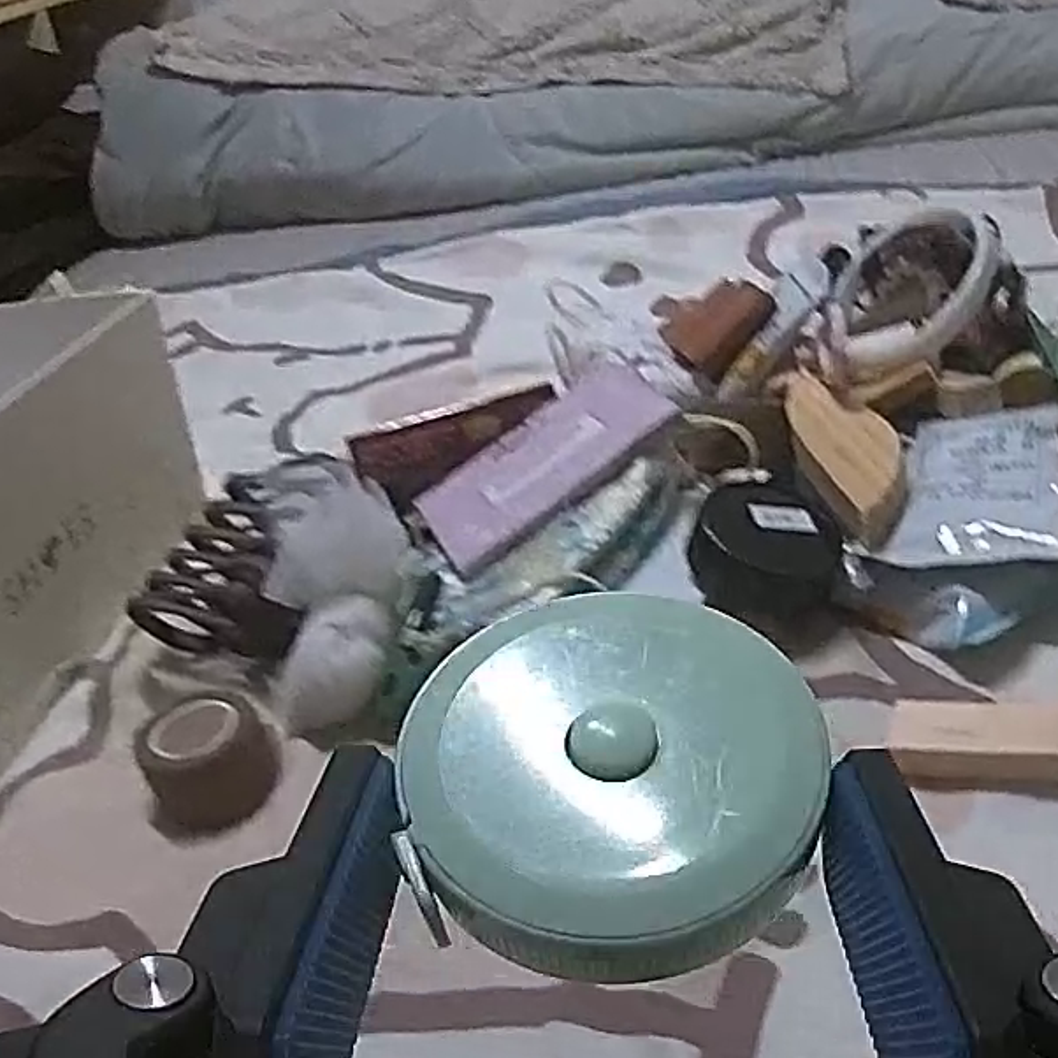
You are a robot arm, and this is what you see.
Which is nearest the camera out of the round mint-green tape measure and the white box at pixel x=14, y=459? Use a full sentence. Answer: Of the white box at pixel x=14, y=459 and the round mint-green tape measure, the one nearer the lens is the round mint-green tape measure.
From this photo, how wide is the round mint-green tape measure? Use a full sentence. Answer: The breadth of the round mint-green tape measure is about 4.7 cm.
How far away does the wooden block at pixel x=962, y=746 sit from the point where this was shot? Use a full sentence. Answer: The distance between the lens and the wooden block at pixel x=962, y=746 is 26.8 cm.
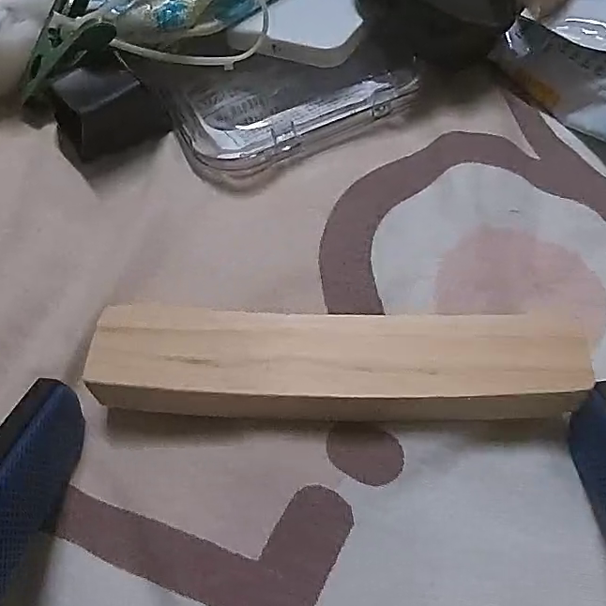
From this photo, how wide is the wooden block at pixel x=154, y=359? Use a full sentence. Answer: The breadth of the wooden block at pixel x=154, y=359 is about 1.9 cm.
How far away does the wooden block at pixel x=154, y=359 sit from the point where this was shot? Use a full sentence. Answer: The distance between the lens and the wooden block at pixel x=154, y=359 is 10.2 cm.
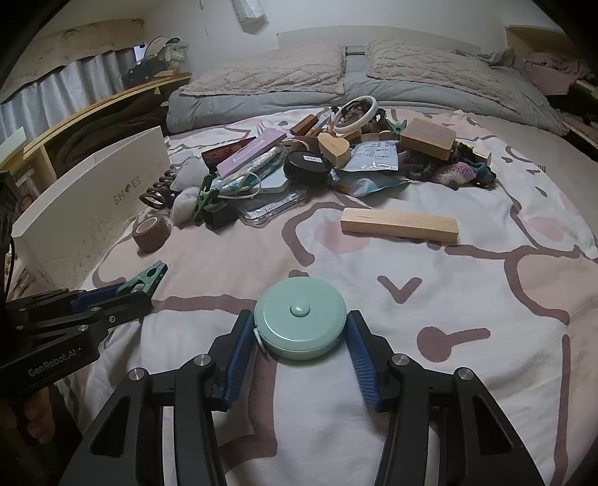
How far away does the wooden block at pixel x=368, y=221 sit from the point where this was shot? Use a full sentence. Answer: The distance between the lens and the wooden block at pixel x=368, y=221 is 17.3 cm.
